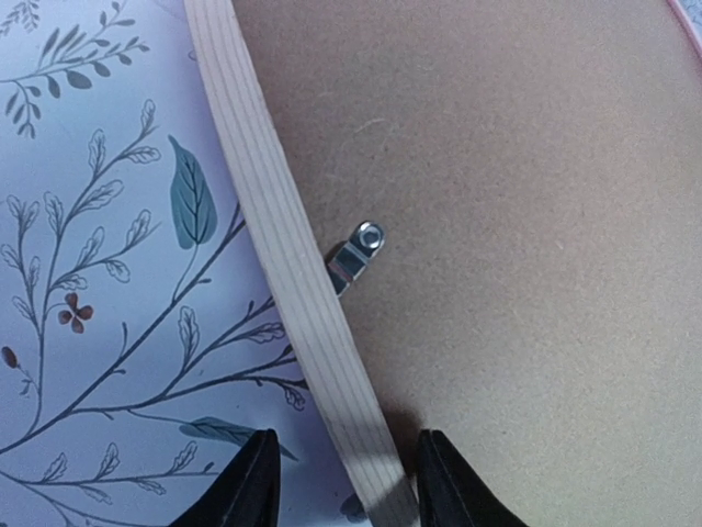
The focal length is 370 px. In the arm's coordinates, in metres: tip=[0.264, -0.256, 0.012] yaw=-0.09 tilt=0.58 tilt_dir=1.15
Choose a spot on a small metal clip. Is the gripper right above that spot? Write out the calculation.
Small metal clip: at (352, 257)
Where the gripper would land: (349, 447)
Error right in the picture ≈ 0.002 m
Error up in the picture ≈ 0.052 m
Picture right, in the arm's axes = (cos(yaw), sin(yaw)) = (cos(-0.09), sin(-0.09)) = (0.996, -0.090)
Picture up, in the arm's axes = (-sin(yaw), cos(yaw)) = (0.090, 0.996)
Move = error right * picture right + error up * picture up = 0.002 * (0.996, -0.090) + 0.052 * (0.090, 0.996) = (0.007, 0.052) m
New position = tip + move = (0.264, -0.256) + (0.007, 0.052) = (0.271, -0.204) m
Distance to move = sqrt(0.007^2 + 0.052^2) = 0.052 m
Lined up (within 0.02 m)? 0.052 >= 0.02, so no
